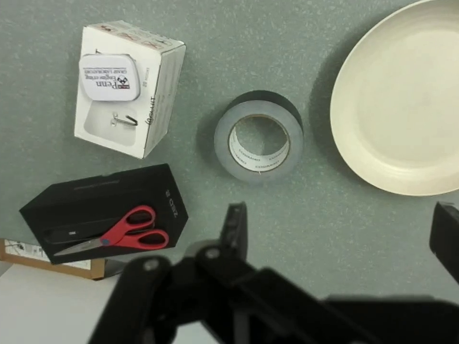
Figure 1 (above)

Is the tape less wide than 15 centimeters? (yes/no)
yes
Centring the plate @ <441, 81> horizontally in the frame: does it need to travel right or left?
left
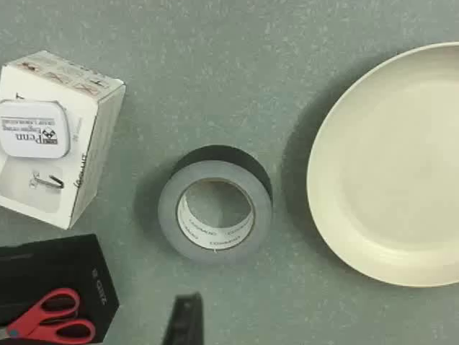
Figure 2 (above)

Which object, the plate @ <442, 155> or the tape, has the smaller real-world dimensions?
the tape
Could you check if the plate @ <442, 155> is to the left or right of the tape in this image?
right
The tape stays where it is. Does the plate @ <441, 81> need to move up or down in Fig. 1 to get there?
down
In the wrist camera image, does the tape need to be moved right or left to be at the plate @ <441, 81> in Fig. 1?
right
